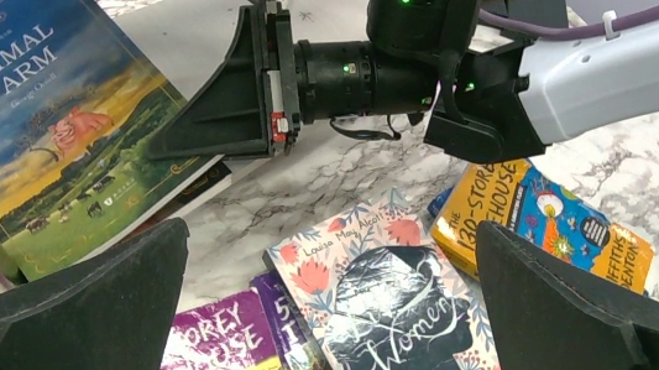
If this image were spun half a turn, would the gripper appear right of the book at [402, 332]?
yes

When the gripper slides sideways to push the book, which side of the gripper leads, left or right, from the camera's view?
right

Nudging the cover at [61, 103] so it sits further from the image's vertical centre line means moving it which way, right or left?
left

